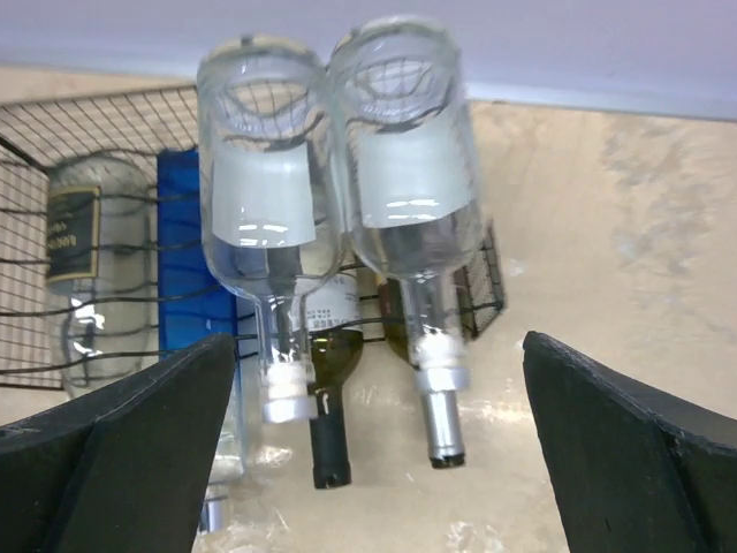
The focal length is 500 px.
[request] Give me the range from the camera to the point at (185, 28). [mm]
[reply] about 519 millimetres
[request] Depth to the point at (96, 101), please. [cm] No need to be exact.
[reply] about 55 centimetres
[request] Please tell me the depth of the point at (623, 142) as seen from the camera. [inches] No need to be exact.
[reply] about 20 inches
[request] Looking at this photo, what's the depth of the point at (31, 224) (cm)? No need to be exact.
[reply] about 51 centimetres
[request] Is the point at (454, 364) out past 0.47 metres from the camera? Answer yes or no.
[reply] no
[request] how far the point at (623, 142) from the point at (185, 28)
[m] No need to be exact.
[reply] about 0.47 metres
